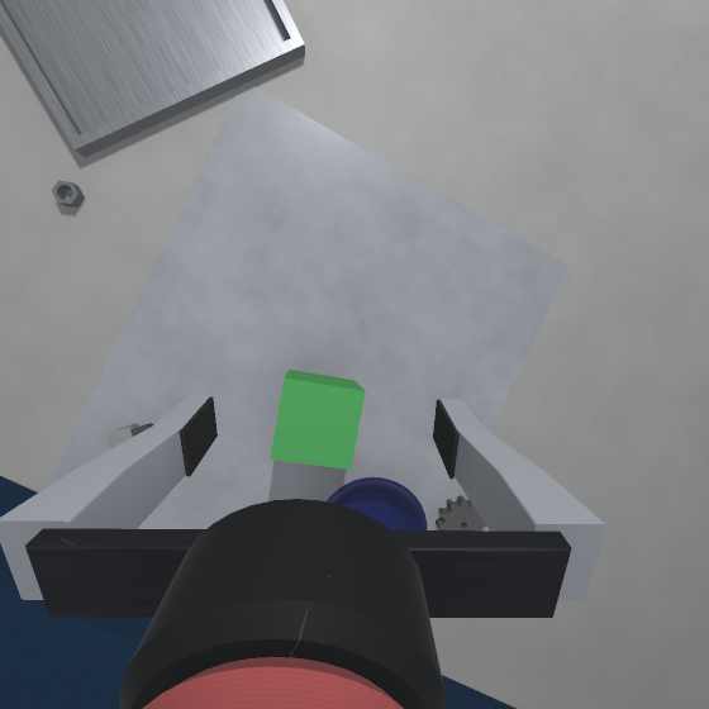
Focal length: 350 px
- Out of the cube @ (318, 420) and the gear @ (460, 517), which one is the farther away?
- The gear is farther.
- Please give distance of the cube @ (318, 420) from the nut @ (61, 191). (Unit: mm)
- I get 261 mm.
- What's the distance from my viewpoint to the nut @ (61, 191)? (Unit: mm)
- 270 mm.
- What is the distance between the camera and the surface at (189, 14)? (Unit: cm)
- That's 27.4 cm.
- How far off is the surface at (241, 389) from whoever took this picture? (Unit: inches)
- I'd estimate 11.8 in.
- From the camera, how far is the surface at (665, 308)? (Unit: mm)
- 345 mm or so.
